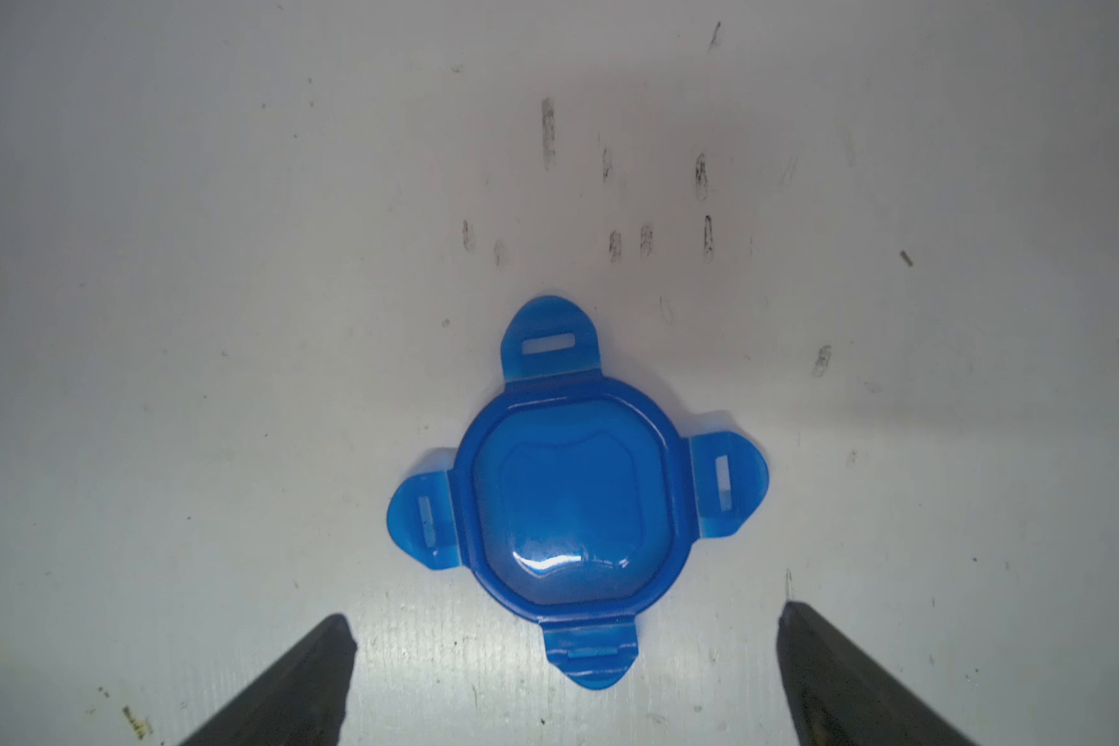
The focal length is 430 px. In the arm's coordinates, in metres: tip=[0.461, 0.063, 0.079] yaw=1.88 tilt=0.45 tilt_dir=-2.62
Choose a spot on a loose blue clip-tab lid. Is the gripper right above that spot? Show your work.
Loose blue clip-tab lid: pixel (569, 501)
Where the gripper would land: (557, 545)
Offset right in the picture: about 0.004 m
Offset up in the picture: about 0.016 m
Picture right, in the arm's axes = (cos(yaw), sin(yaw)) = (cos(1.88), sin(1.88)) = (-0.304, 0.953)
Picture up, in the arm's axes = (-sin(yaw), cos(yaw)) = (-0.953, -0.304)
Move = offset right * picture right + offset up * picture up = 0.004 * (-0.304, 0.953) + 0.016 * (-0.953, -0.304) = (-0.016, -0.001) m
Goal = tip + move = (0.461, 0.063) + (-0.016, -0.001) = (0.445, 0.062) m
Distance to move = sqrt((-0.016)^2 + (-0.001)^2) = 0.016 m
Lined up (within 0.02 m)? 0.016 < 0.02, so yes
